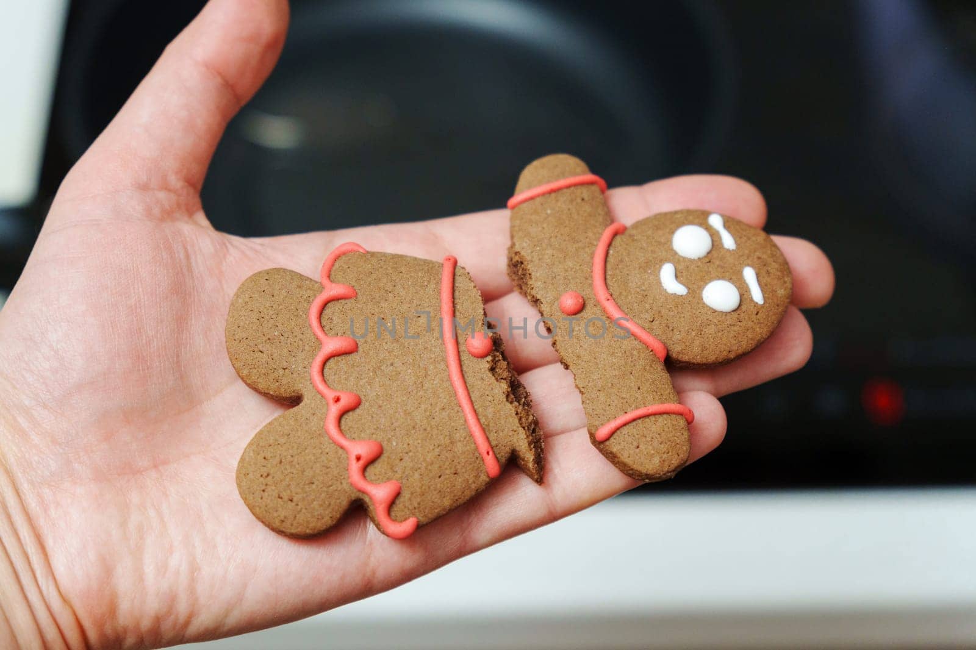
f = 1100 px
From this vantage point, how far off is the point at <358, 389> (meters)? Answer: ~0.216 meters
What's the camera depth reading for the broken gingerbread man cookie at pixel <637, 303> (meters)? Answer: ~0.227 meters
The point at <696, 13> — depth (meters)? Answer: ~0.308 meters
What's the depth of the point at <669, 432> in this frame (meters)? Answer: ~0.214 meters
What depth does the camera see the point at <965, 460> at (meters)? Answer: ~0.252 meters
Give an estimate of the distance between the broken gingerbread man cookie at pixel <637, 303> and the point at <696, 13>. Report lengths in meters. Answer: ~0.119 meters
